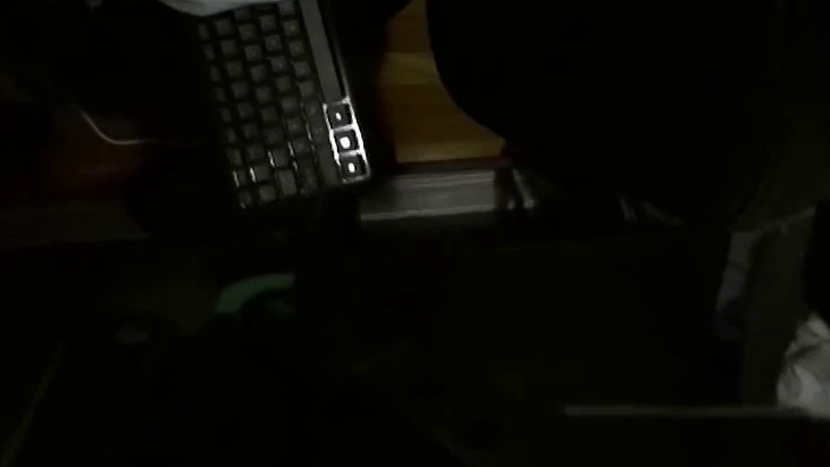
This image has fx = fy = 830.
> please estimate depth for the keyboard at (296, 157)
That's 73.8 centimetres.
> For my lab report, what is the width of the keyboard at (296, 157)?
Just about 11.7 centimetres.
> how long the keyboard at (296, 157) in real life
Around 17.6 centimetres, longest side.
